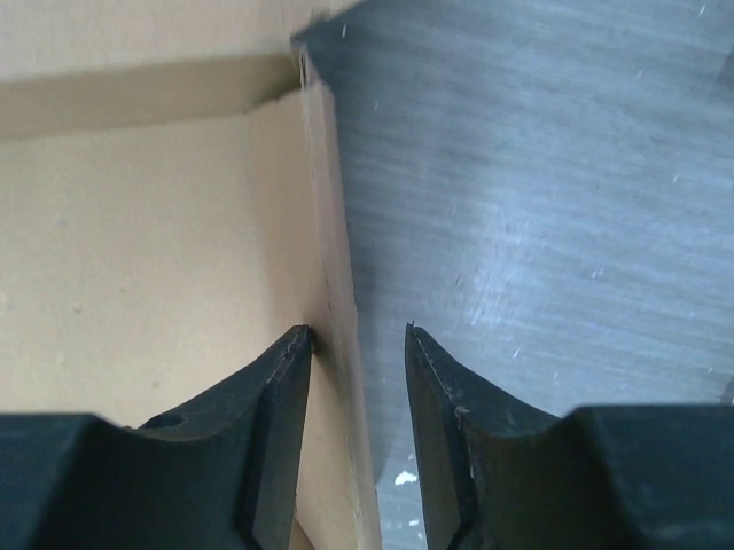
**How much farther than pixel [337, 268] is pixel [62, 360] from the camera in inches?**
2.5 in.

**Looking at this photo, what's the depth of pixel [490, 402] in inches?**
3.2 in.

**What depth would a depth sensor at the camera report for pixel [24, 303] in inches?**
7.6 in.

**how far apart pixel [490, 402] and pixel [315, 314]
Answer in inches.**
3.1 in.

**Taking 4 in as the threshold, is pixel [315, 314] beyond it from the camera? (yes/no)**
Yes.

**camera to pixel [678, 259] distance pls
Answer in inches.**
7.3 in.

